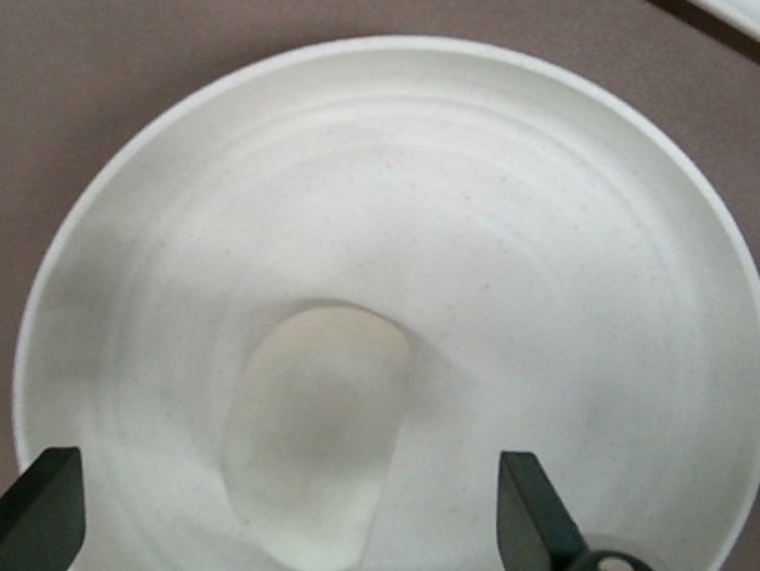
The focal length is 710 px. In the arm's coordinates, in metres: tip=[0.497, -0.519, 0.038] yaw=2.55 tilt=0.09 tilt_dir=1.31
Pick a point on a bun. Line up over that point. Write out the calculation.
Bun: pixel (315, 433)
Spot straight below the gripper: (293, 444)
Gap right in the picture ≈ 0.006 m
Gap up in the picture ≈ 0.003 m
Picture right, in the arm's axes = (cos(yaw), sin(yaw)) = (cos(2.55), sin(2.55)) = (-0.830, 0.558)
Picture up, in the arm's axes = (-sin(yaw), cos(yaw)) = (-0.558, -0.830)
Move = gap right · picture right + gap up · picture up = 0.006 · (-0.830, 0.558) + 0.003 · (-0.558, -0.830) = (-0.007, 0.001) m
New position = tip + move = (0.497, -0.519) + (-0.007, 0.001) = (0.490, -0.518) m
Length of the move = √((-0.007)² + 0.001²) = 0.007 m
Lined up to begin with (within 0.02 m)? 0.007 < 0.02, so yes
